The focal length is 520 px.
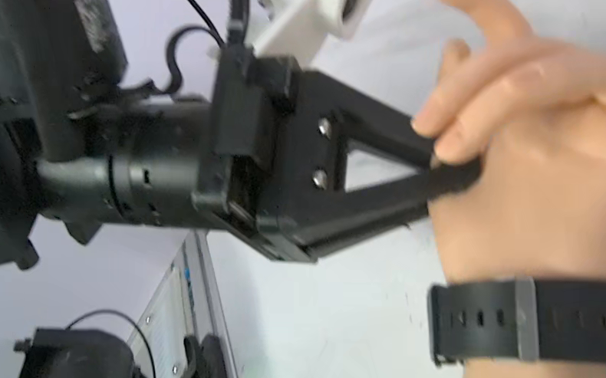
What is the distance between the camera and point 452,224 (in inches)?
7.63

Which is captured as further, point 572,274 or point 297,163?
point 297,163

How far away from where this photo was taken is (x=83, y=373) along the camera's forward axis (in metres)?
0.347

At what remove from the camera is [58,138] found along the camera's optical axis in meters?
0.213

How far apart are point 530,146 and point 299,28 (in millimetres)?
126

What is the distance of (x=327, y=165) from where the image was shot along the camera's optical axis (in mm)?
204

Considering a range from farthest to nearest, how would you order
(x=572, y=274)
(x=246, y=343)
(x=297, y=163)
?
(x=246, y=343)
(x=297, y=163)
(x=572, y=274)

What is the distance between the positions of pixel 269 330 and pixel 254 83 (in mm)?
258

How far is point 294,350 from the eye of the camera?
14.91 inches

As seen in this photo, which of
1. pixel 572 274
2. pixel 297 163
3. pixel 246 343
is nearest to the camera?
pixel 572 274

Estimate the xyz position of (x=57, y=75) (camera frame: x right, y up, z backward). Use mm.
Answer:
(-96, 42, -201)

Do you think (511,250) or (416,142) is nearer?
(511,250)

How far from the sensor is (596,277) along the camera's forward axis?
0.157m

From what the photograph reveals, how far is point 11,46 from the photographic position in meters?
0.194

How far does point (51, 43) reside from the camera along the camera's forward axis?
0.640ft

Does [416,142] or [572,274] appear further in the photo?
[416,142]

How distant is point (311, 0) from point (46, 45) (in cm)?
11.9

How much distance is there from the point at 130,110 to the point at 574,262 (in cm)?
18.3

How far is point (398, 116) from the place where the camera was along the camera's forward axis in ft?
0.679

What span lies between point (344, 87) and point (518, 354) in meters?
0.111

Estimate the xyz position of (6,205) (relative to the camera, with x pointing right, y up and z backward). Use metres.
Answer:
(-0.129, -0.005, -0.228)

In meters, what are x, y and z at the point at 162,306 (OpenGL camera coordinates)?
(-0.175, -0.133, -0.659)
